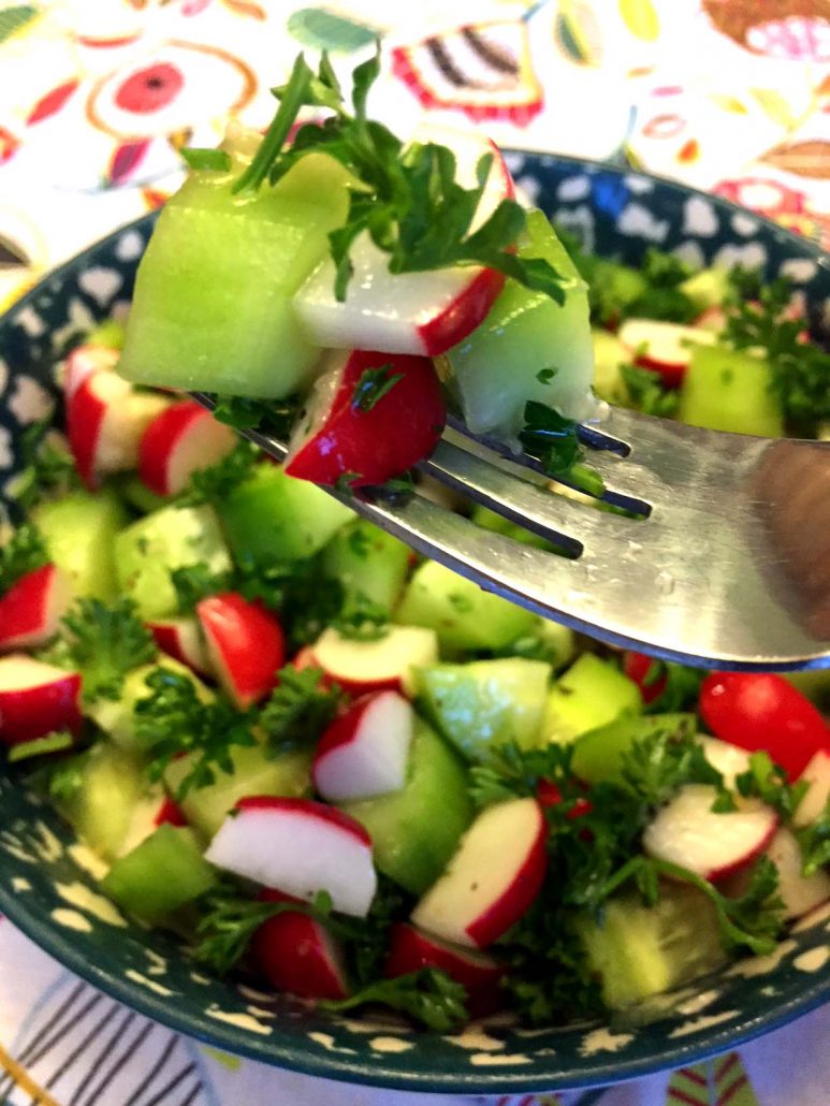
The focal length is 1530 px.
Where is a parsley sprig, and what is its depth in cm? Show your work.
Position in the image: (393, 186)
Edge pixels: (274, 93), (562, 301)
Size in pixels = sqrt((562 - 274)^2 + (301 - 93)^2) = 355 px
Real size: about 3.6 cm
Depth = focal length * real size / size in pixels = 1530 * 3.6 / 355 = 15.5 cm
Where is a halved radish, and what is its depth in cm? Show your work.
Position in the image: (410, 293)
Edge pixels: (347, 348), (506, 168)
Size in pixels = sqrt((506 - 347)^2 + (348 - 168)^2) = 240 px
Real size: about 2.5 cm
Depth = focal length * real size / size in pixels = 1530 * 2.5 / 240 = 15.9 cm
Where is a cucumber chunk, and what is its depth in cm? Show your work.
Position in the image: (231, 282)
Edge pixels: (168, 386), (320, 154)
Size in pixels = sqrt((320 - 168)^2 + (386 - 154)^2) = 277 px
Real size: about 3.0 cm
Depth = focal length * real size / size in pixels = 1530 * 3.0 / 277 = 16.6 cm
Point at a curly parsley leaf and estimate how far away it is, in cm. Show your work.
Position in the image: (413, 999)
Edge pixels: (322, 999), (465, 1002)
Size in pixels = sqrt((465 - 322)^2 + (1002 - 999)^2) = 143 px
Real size: about 1.8 cm
Depth = focal length * real size / size in pixels = 1530 * 1.8 / 143 = 19.3 cm
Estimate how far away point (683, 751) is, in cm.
21.1
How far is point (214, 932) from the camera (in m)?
0.207
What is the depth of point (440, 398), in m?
0.177
